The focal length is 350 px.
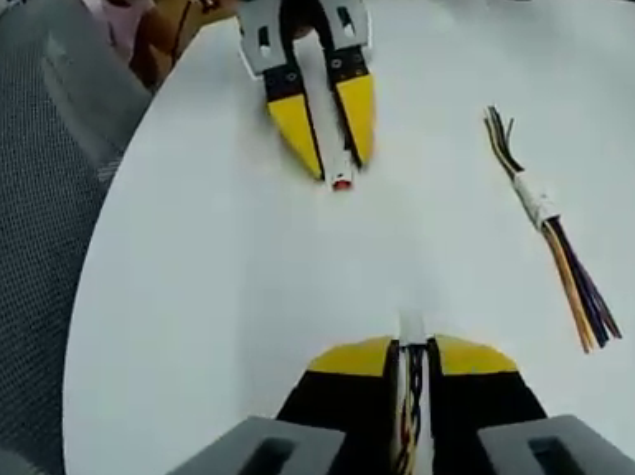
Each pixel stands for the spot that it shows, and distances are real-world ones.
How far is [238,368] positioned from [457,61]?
28.1 centimetres

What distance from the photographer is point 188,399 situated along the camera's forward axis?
0.437ft

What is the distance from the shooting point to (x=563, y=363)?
0.347ft

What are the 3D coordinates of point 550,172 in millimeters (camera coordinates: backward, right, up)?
(-163, 131, 35)

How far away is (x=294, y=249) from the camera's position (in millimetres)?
169

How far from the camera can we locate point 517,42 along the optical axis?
10.65 inches

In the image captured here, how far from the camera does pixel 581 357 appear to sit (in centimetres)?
10.4

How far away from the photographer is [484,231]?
151 mm

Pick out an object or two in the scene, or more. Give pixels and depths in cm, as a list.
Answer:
- white joined connector [538, 203]: 14.0 cm

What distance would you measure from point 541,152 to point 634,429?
166 mm

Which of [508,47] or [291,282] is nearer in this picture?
[291,282]

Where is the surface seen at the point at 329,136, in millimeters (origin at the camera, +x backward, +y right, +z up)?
(-216, 6, 64)

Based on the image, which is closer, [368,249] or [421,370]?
[421,370]

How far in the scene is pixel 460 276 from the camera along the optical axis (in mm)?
141

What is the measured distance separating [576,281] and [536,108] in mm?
146

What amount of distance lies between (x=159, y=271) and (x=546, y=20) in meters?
0.49

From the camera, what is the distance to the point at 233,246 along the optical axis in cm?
17.8
